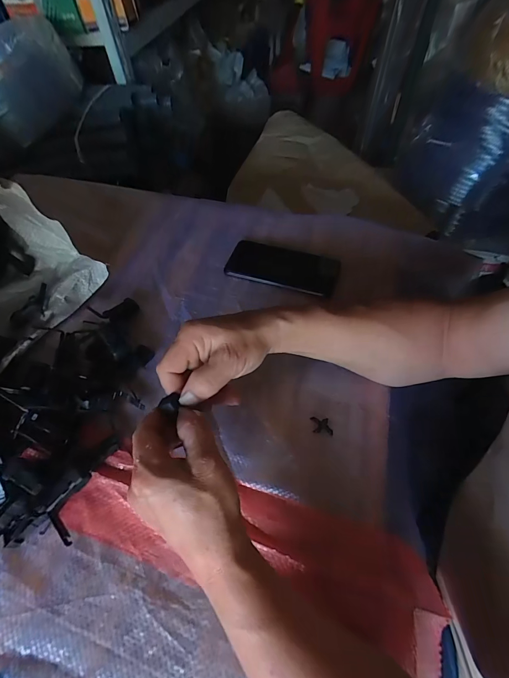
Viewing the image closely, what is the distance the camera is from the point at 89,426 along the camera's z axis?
1.164 feet

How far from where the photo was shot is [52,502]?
0.307 meters

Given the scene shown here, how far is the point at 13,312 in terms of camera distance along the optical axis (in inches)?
17.58

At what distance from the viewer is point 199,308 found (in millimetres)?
460

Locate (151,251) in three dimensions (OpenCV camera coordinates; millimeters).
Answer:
(-164, -139, 529)

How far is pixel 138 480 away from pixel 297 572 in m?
0.168

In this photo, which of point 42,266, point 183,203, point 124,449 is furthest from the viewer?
point 183,203

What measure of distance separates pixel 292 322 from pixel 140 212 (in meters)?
0.390

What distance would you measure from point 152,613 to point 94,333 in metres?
0.297

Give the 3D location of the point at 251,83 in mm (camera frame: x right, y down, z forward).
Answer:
(-15, -1236, 1607)

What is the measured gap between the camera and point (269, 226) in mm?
545

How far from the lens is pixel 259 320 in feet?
1.013

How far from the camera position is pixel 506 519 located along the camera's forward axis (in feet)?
0.894

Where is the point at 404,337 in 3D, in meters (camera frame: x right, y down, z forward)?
(0.153, -0.001, 0.340)

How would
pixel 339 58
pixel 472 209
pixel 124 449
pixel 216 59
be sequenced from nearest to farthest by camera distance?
pixel 124 449
pixel 472 209
pixel 216 59
pixel 339 58

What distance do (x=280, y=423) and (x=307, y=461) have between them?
48mm

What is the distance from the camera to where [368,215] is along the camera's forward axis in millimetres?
912

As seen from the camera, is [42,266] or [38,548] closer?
[38,548]

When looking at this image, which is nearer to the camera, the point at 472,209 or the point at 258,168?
the point at 472,209

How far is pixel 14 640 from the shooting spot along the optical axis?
0.273 m

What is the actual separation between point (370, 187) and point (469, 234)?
0.284 meters

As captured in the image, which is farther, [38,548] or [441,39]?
[441,39]
